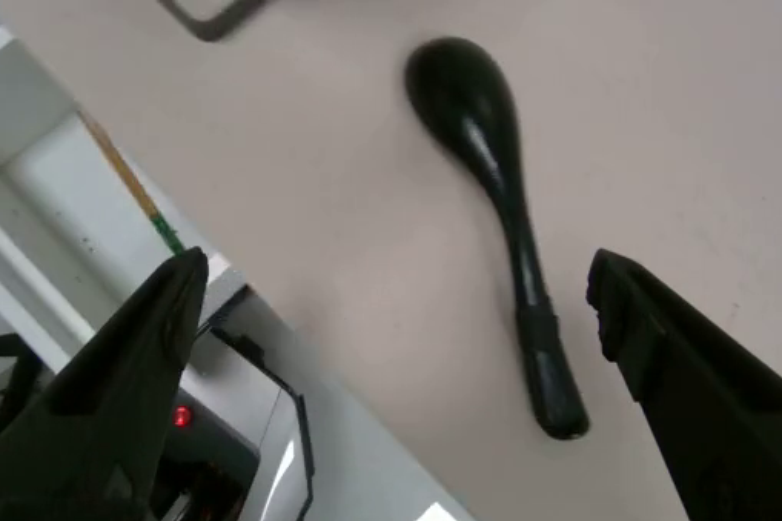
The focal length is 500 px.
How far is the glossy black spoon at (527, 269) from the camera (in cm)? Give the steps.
Real size ≈ 16.1 cm
Endpoints: (437, 39), (589, 424)
Apparent size = sqrt((589 - 437)^2 + (424 - 39)^2) = 414 px
Distance = focal length * real size / apparent size = 500 * 16.1 / 414 = 19.4 cm
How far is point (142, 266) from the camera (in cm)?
59.8
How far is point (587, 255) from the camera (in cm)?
21.0
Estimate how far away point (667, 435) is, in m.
0.094
